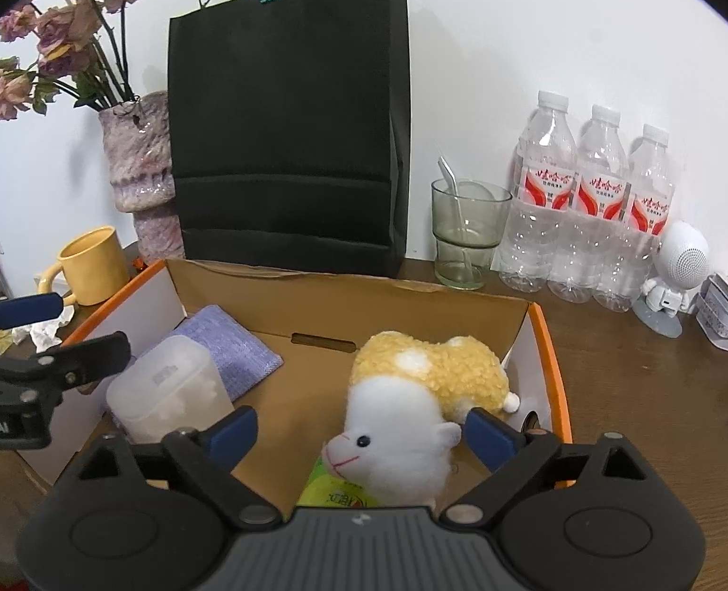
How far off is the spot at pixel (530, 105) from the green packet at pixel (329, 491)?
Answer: ~40.7 cm
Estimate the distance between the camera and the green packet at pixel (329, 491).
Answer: ~16.5 cm
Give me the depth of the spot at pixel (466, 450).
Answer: ~21.5 cm
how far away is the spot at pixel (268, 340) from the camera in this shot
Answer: ~31.3 cm
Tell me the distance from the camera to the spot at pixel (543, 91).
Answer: ~28.1 cm
